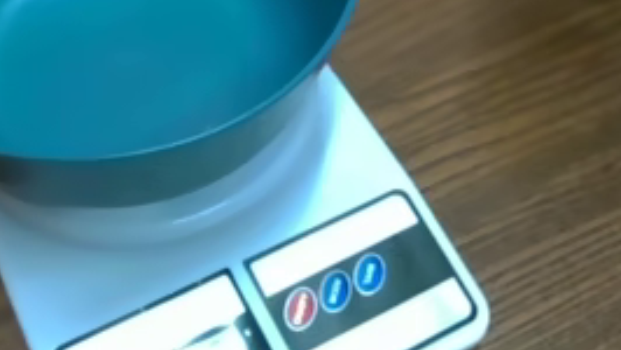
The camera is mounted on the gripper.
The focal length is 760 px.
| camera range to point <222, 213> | 266 mm |
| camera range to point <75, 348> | 249 mm |
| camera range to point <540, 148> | 332 mm |
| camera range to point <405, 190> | 292 mm |
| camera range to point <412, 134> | 330 mm |
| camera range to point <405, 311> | 271 mm |
